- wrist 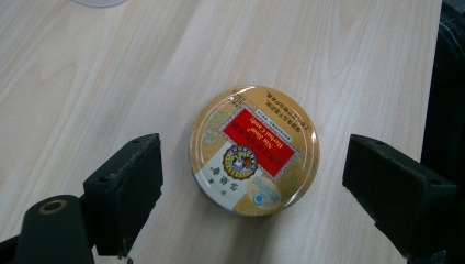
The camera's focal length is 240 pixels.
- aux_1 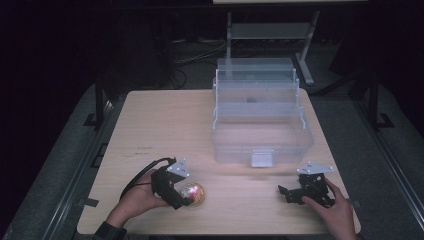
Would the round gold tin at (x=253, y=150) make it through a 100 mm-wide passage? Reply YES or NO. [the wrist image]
YES
